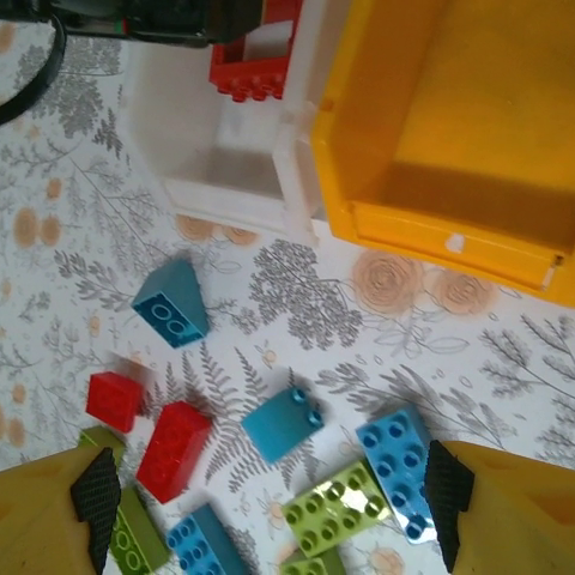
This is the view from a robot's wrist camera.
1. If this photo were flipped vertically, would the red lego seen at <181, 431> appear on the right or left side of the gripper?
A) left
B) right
A
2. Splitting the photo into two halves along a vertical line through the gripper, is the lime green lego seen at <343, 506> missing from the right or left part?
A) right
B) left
B
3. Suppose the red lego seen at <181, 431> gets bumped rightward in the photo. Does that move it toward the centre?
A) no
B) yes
B
